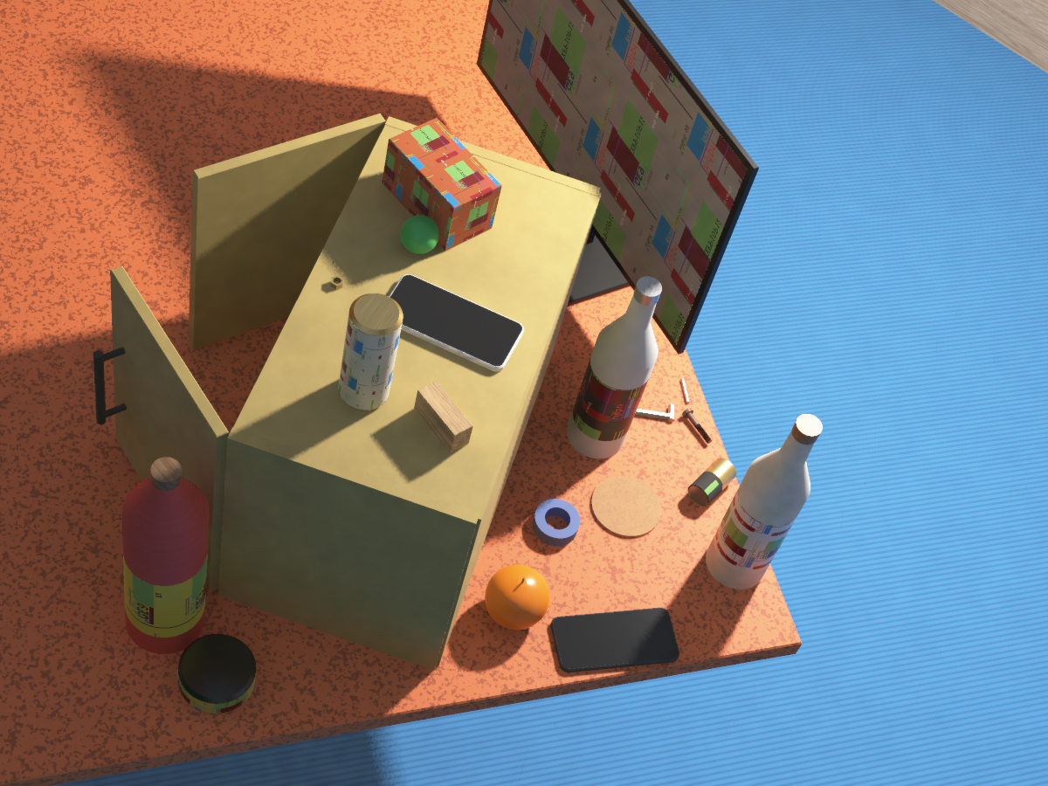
<question>Give me the depth of the bolt at pixel [696, 424].</question>
<answer>About 2.21 metres.</answer>
<question>Estimate the true distance between the bolt at pixel [696, 424] and the bottle at pixel [616, 376].</question>
<answer>About 0.22 metres.</answer>
<question>Work out how far the bottle at pixel [616, 376] is from the camera's viewpoint.</question>
<answer>About 2.02 metres.</answer>
